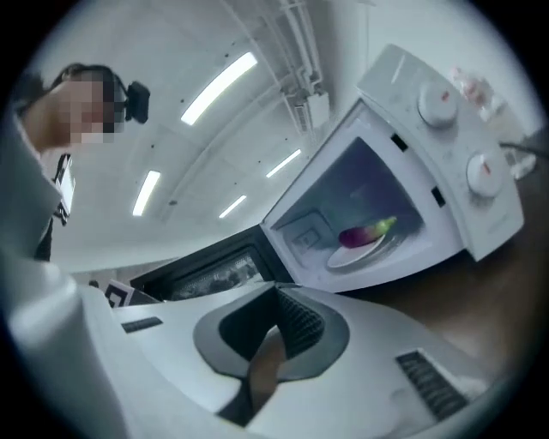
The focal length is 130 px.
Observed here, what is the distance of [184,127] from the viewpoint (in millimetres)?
1792

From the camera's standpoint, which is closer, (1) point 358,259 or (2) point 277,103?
(1) point 358,259

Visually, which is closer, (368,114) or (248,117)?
(368,114)

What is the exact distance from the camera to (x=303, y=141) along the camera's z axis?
3542mm

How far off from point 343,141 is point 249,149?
349.9cm

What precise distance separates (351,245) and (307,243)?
0.158 m

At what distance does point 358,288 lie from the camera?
0.203m

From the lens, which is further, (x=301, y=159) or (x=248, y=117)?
(x=301, y=159)

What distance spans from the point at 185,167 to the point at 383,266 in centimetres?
351.3

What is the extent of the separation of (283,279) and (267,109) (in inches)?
121.29

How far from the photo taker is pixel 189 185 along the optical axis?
116.84 inches

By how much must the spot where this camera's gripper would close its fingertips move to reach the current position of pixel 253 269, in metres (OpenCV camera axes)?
(-0.048, 0.071, 0.192)

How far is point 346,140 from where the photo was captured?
15.0cm

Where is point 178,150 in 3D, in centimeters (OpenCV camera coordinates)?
(-199.2, -138.9, 210.7)

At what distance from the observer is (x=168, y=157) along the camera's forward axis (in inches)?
81.66

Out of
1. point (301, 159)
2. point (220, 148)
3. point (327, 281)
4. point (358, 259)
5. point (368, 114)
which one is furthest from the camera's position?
point (301, 159)

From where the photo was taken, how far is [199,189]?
10.816ft

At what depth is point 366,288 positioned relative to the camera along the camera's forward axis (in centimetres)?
20.1

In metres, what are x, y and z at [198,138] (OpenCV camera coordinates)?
(-1.578, -1.624, 2.160)

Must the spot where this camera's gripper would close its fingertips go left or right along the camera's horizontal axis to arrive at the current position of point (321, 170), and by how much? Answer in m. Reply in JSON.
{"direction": "right", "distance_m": 0.078}

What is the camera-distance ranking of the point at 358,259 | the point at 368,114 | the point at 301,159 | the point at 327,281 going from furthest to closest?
the point at 301,159 > the point at 327,281 > the point at 358,259 > the point at 368,114

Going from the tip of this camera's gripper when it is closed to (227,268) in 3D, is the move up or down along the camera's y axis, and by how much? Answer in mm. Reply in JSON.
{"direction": "down", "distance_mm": 62}

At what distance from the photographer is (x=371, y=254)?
0.635 feet

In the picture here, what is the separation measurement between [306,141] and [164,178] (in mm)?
4049

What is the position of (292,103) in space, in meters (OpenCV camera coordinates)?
(0.343, -2.391, 2.163)

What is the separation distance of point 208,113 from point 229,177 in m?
1.957

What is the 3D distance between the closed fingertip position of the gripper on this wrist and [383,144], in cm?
20.2
